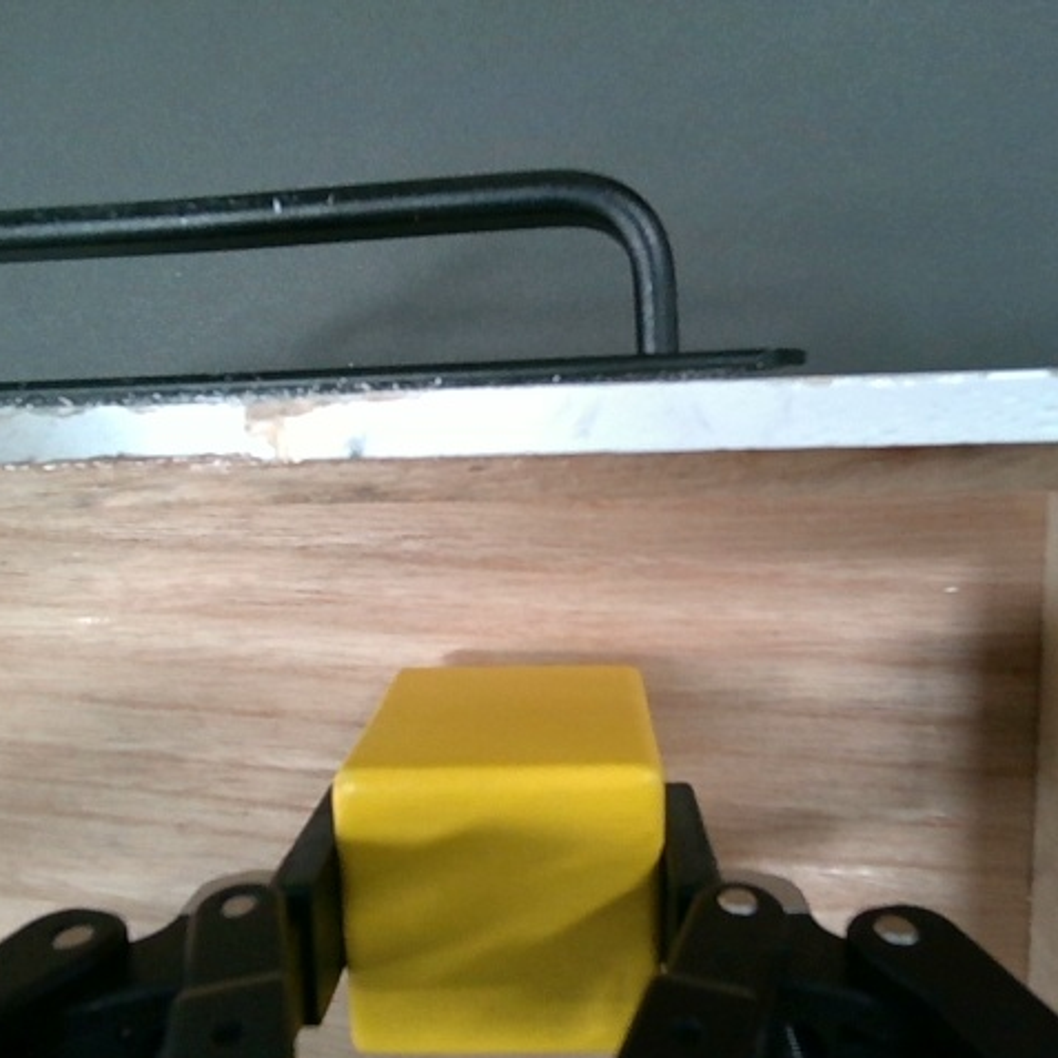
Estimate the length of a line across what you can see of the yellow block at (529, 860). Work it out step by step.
True size ≈ 4.7 cm
Edge pixels: (340, 860), (657, 860)
Size in the image = 657 − 340 = 317 px
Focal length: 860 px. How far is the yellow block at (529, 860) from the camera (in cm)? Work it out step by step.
Distance from the camera = focal length × true size ÷ size in the image = 860 × 4.7 ÷ 317 = 12.8 cm
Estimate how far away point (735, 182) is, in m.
0.26
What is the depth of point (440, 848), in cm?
12.7
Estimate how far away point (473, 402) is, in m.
0.11
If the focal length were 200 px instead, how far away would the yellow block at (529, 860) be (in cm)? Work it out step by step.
Distance from the camera = focal length × true size ÷ size in the image = 200 × 4.7 ÷ 317 = 3.0 cm
